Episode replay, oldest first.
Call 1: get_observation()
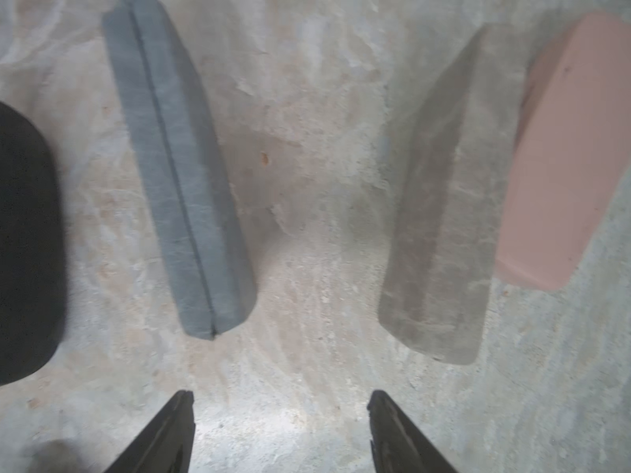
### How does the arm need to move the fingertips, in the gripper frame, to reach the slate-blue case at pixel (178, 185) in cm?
left 5.1, then up 5.5, then forward 6.8

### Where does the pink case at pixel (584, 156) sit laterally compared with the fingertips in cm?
right 19.3

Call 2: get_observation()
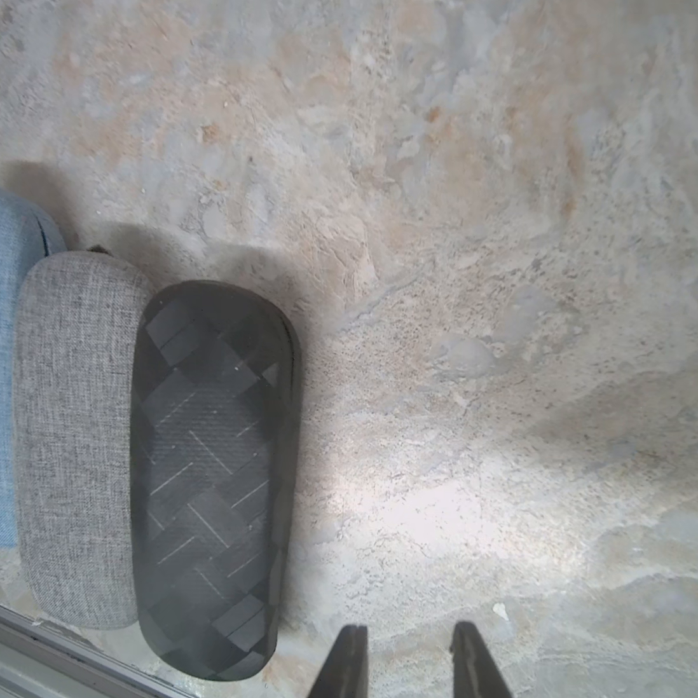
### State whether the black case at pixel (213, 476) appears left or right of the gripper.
left

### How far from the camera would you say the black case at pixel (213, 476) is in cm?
15.7

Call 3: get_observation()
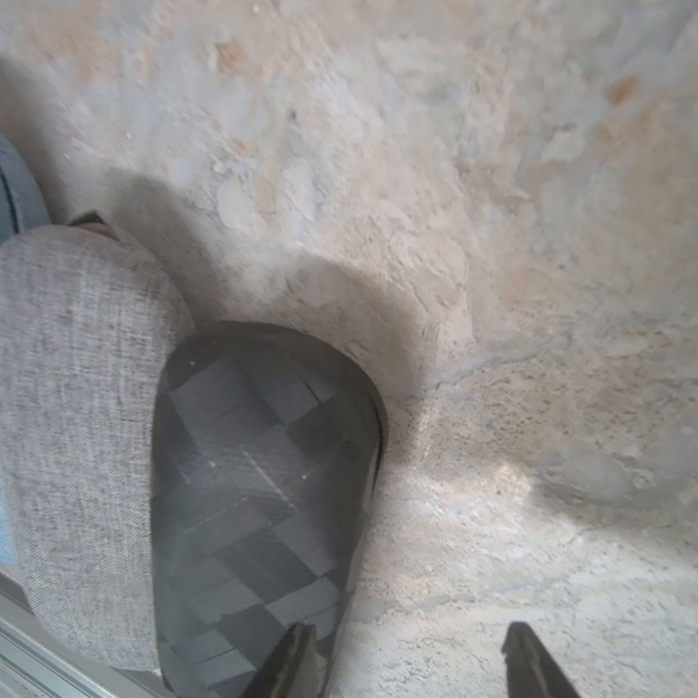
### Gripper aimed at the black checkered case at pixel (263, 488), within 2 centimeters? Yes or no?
No

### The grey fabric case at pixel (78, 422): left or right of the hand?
left

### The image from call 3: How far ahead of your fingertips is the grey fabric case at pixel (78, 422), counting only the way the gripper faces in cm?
4.3

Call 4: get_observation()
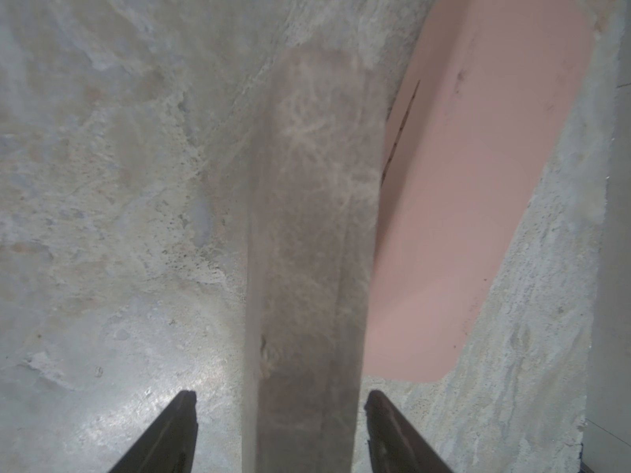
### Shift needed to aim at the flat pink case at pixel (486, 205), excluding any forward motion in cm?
right 9.2, then up 5.0

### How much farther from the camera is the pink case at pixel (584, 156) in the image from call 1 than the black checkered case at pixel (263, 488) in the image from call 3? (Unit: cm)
6.4

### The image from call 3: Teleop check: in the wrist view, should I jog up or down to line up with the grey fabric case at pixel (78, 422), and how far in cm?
up 2.6

